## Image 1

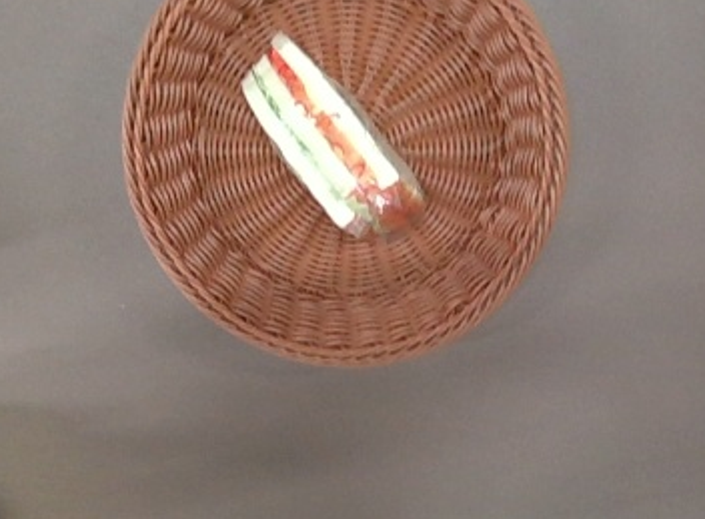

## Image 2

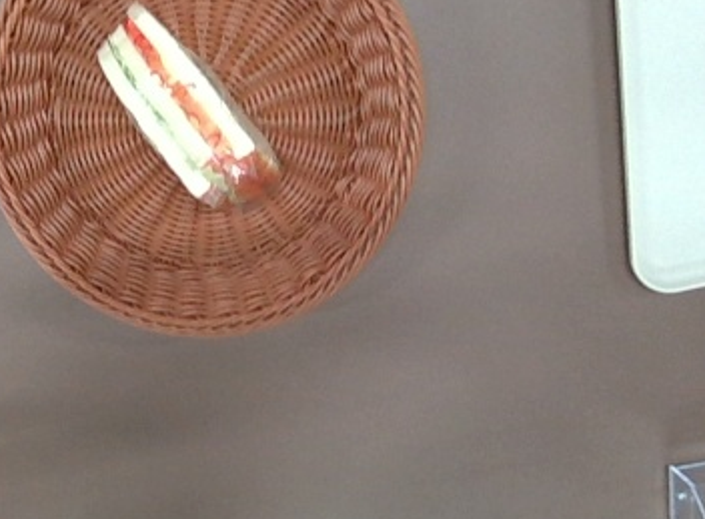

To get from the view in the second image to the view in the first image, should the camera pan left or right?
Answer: left
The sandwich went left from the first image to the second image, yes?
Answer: yes
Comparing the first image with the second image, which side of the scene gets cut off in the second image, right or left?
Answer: left
